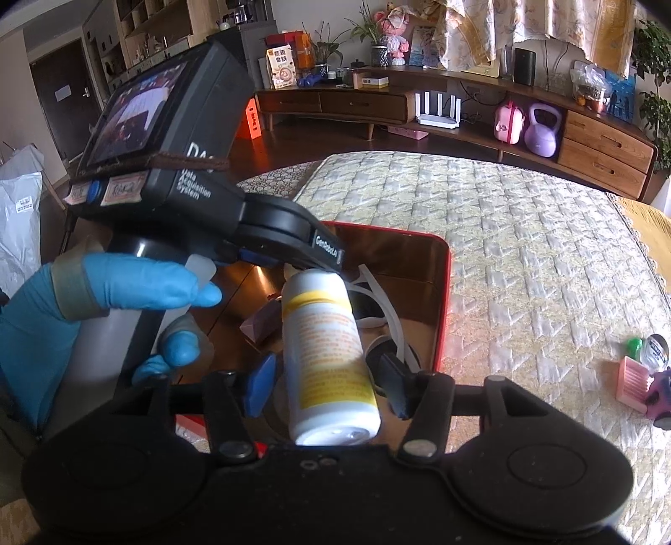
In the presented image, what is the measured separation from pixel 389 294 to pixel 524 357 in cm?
12.9

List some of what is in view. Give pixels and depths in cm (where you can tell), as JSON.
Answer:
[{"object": "white bottle", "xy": [325, 352]}, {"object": "red tin", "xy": [443, 294], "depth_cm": 19.7}]

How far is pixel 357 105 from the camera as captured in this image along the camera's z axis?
1606 millimetres

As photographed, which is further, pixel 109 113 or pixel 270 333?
pixel 270 333

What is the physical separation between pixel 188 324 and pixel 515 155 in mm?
1859

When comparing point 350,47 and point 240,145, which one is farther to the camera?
point 240,145

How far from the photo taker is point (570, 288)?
252mm

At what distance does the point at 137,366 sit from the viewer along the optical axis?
12.0 centimetres

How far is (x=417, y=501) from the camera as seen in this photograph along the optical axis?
42 millimetres

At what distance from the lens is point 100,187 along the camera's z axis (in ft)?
0.309

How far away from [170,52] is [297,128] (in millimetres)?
1637

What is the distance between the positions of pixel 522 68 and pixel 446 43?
16.98 inches

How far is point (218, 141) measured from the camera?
0.350ft

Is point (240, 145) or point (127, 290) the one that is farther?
point (240, 145)

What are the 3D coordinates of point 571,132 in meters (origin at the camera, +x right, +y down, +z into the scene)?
(1.119, -0.714, 0.986)

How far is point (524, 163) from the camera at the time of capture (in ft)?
4.416

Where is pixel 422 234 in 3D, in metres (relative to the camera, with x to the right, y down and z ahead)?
(0.072, -0.040, 0.232)

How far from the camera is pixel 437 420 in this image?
0.219 ft
